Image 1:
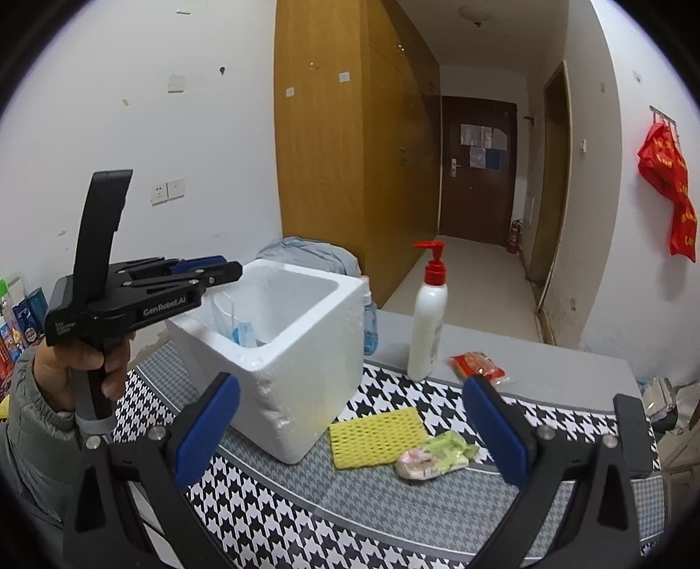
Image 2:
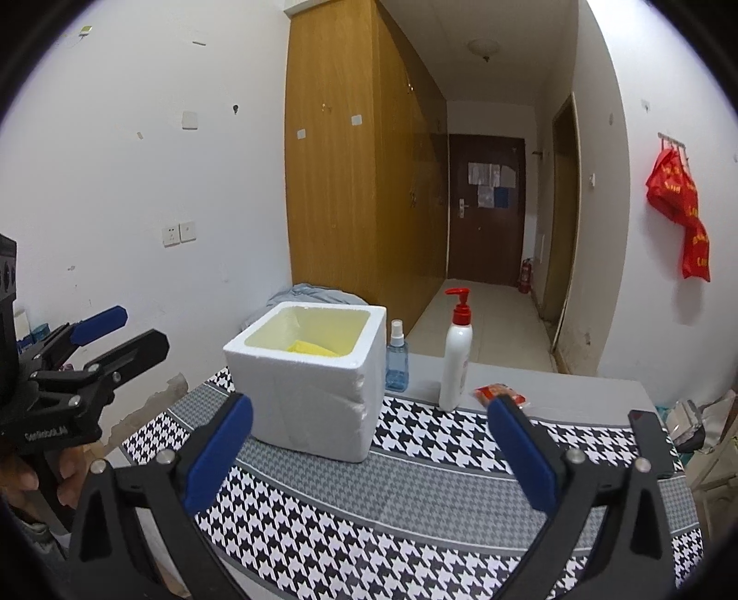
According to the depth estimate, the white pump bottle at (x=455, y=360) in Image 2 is 39.8cm from the camera.
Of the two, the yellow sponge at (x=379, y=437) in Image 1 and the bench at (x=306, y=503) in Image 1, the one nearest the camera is the bench.
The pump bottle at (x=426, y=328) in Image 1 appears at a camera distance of 32.9cm.
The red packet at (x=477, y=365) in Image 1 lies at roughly 36.1cm from the camera.
